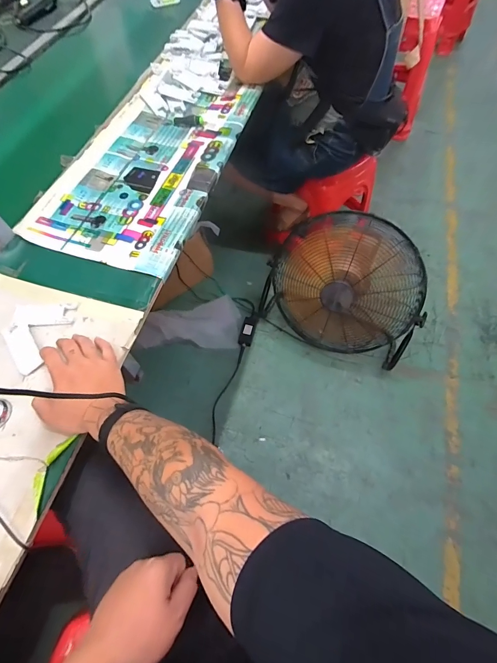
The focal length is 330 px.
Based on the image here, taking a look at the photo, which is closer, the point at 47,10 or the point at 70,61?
the point at 70,61

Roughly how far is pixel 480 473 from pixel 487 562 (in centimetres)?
26.5

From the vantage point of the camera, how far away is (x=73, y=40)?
3.959 ft

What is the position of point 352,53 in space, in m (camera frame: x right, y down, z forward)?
(0.273, -0.728, 0.869)

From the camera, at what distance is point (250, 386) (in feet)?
4.336

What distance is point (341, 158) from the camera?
1.057m

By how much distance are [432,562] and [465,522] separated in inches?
7.06

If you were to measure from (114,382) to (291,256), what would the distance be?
0.902 metres

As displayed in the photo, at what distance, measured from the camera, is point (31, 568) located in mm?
845

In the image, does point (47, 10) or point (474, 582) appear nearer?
point (474, 582)

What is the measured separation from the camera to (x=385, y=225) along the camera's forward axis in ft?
3.448

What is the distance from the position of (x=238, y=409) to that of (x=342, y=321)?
0.514 m

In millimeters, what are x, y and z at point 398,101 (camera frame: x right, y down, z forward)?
(454, -696, 1004)

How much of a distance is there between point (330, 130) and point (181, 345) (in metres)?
0.940

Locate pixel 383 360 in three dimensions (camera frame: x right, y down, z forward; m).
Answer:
(0.546, 0.118, 1.343)

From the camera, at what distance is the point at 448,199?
181.0 cm

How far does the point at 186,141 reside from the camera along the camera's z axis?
32.06 inches

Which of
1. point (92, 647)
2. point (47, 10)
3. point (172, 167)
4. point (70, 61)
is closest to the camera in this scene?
point (92, 647)

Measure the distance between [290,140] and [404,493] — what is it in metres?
1.232

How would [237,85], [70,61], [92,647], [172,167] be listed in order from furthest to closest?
[70,61]
[237,85]
[172,167]
[92,647]

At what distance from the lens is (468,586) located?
103.9cm

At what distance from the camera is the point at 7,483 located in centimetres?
45.5

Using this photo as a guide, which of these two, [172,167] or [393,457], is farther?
[393,457]
